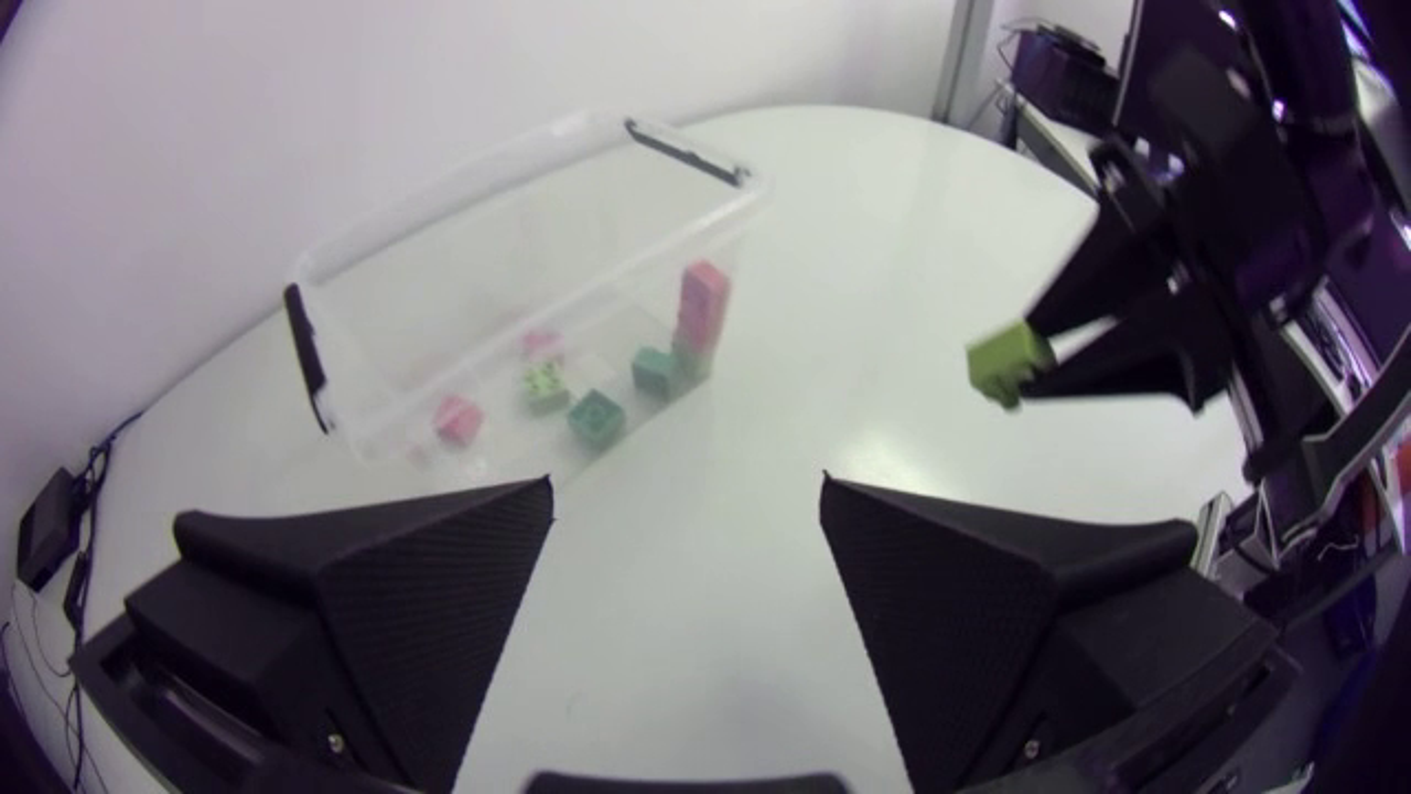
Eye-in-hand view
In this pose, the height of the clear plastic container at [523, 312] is 7.0 in.
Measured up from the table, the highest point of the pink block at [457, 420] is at 6.6 in.
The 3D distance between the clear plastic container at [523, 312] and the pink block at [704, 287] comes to 7.1 in.
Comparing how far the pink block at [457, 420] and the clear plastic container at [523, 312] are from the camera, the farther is the clear plastic container.
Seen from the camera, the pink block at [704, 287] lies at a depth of 12.4 in.
